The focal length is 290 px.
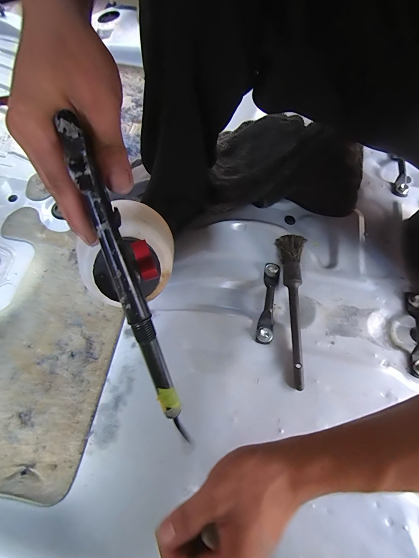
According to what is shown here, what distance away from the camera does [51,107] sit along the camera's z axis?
0.183m

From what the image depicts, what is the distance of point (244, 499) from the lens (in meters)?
0.211

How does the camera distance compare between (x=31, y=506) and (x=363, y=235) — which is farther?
(x=363, y=235)

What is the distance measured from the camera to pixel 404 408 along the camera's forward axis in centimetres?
23.7

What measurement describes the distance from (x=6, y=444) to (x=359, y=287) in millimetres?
569

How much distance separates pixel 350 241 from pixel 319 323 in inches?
6.39

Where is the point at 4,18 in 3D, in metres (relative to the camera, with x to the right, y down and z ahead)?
(-0.526, -0.667, 0.737)

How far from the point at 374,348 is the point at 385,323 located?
49 millimetres

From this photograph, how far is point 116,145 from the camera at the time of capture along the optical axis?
20.5 centimetres

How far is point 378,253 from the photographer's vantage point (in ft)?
1.557

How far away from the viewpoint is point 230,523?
209 mm

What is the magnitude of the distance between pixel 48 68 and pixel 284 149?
362mm

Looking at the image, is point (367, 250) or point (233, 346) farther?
point (367, 250)

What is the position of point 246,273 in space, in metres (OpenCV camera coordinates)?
(0.058, -0.008, 0.452)

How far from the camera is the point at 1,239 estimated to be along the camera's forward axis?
54.9cm

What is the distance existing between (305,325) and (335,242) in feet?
0.521

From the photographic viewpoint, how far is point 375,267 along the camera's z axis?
0.460 m

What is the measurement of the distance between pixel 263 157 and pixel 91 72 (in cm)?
33.0

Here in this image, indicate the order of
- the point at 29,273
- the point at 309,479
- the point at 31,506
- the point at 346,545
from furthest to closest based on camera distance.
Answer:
the point at 29,273, the point at 31,506, the point at 346,545, the point at 309,479

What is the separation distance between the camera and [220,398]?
365mm

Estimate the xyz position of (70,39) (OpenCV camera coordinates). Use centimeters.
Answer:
(-8.8, -15.2, 18.3)

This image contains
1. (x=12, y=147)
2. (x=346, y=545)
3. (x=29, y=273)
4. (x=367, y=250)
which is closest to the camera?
(x=346, y=545)

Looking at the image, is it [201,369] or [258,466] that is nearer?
[258,466]
